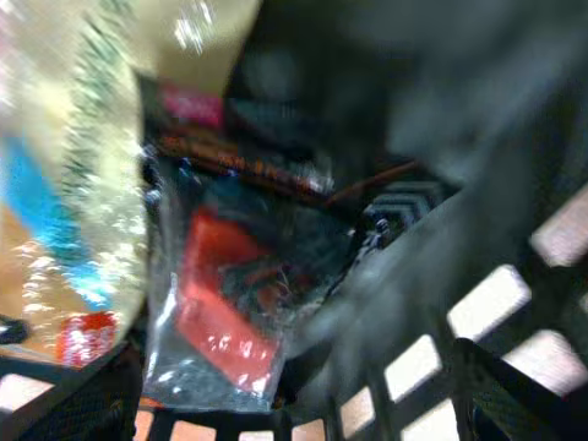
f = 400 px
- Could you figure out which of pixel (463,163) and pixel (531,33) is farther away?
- pixel (463,163)
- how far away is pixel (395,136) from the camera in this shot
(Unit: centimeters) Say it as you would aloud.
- twelve centimetres
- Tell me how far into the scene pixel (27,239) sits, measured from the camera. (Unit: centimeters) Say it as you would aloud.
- eleven centimetres
